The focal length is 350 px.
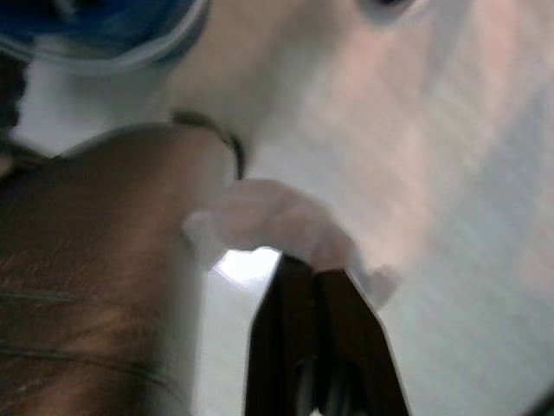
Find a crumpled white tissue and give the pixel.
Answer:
[268,221]

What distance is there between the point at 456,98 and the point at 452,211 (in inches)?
6.82

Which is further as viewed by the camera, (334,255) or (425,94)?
(425,94)

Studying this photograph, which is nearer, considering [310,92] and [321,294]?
[321,294]

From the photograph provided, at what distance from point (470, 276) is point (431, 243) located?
0.093m

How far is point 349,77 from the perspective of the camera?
19.86 inches

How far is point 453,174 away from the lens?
545mm

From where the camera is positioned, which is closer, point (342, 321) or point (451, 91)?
point (342, 321)

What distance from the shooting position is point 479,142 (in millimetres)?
535

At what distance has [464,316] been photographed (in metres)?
0.598

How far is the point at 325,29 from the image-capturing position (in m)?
0.496

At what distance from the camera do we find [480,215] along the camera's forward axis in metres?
0.562

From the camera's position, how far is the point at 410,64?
504mm

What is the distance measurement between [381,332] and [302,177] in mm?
463

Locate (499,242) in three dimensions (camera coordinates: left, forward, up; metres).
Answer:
(-0.362, 0.573, -0.065)

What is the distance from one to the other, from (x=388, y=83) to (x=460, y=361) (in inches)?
19.27

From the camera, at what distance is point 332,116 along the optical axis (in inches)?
20.31

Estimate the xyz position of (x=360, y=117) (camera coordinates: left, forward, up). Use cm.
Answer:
(-12.2, 51.7, 12.4)
